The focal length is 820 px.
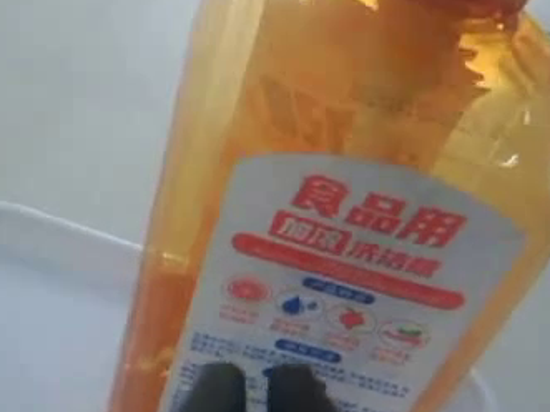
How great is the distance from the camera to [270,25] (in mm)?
159

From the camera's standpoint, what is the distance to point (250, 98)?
0.520 ft

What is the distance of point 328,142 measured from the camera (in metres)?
0.154

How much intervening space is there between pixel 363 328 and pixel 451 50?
64 mm

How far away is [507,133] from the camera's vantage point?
6.14 inches

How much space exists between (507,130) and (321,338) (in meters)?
0.063

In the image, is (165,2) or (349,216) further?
(165,2)

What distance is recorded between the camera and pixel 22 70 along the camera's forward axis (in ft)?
1.423

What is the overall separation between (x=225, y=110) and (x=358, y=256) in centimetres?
4.0

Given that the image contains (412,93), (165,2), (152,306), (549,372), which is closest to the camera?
(412,93)

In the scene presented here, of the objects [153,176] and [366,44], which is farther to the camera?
[153,176]

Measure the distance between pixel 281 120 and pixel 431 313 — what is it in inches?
2.18

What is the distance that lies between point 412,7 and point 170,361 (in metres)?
0.108

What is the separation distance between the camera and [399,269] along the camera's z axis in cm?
16.9

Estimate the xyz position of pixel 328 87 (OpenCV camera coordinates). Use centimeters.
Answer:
(1.0, -2.2, 15.3)

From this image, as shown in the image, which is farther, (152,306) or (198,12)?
(198,12)

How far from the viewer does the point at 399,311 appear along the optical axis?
6.98 inches

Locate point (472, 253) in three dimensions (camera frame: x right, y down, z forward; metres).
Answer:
(0.040, 0.010, 0.164)

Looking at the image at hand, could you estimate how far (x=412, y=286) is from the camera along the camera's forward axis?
0.172 m

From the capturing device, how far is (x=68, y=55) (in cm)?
45.0

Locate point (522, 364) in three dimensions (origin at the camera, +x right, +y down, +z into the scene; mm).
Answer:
(115, 74, 380)

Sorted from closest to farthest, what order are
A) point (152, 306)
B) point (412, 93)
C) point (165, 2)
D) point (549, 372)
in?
point (412, 93) < point (152, 306) < point (549, 372) < point (165, 2)

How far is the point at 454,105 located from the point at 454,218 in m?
0.022
